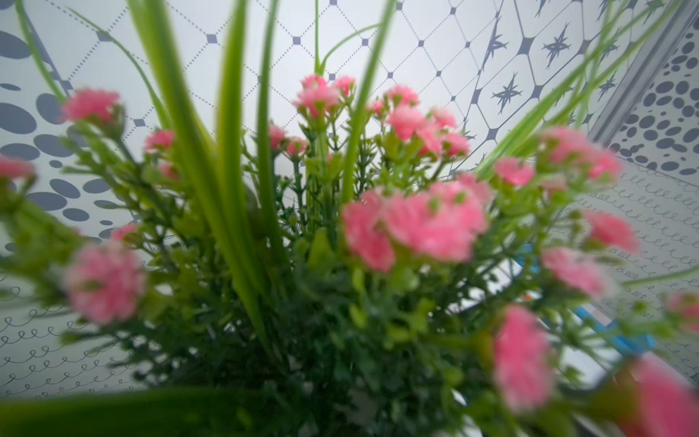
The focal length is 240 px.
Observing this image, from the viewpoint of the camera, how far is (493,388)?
0.220 ft

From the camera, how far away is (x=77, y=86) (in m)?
0.186

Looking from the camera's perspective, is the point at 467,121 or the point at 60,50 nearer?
the point at 60,50

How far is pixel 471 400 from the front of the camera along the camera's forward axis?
7.0 cm

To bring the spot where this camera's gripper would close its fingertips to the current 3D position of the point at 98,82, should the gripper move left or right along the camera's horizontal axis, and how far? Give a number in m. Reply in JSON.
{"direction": "left", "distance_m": 0.192}

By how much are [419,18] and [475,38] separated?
86 mm

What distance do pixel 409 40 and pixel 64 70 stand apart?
29.7 centimetres

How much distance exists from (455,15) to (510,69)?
0.427 feet

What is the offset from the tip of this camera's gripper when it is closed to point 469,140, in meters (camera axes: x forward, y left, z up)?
(0.283, -0.191, 0.156)

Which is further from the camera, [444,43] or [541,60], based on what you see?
[541,60]

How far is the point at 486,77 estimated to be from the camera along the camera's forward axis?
328mm

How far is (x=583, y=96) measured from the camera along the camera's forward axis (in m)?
0.433

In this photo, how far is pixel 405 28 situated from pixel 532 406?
0.295m

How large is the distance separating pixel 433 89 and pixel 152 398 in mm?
347

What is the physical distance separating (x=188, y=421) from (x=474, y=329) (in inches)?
3.45

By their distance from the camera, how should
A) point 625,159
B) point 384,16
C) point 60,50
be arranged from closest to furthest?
1. point 60,50
2. point 384,16
3. point 625,159

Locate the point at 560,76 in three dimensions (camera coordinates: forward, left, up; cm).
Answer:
(38.6, -34.1, 20.2)

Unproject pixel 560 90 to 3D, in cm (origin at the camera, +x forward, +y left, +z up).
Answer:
(38.0, -33.4, 17.8)

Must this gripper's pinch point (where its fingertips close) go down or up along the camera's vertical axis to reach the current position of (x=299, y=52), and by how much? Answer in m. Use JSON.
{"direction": "up", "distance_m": 0.190}

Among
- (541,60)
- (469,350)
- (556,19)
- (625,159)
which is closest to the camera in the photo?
(469,350)

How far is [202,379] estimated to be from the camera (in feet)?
0.272

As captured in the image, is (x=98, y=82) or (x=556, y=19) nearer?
(x=98, y=82)

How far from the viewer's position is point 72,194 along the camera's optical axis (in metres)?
0.213

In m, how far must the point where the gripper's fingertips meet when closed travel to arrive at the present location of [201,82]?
0.233

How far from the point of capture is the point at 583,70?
38.0 centimetres

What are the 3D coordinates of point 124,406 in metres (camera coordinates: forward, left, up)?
(0.058, 0.053, -0.043)

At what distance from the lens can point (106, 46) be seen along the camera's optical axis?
0.181 m
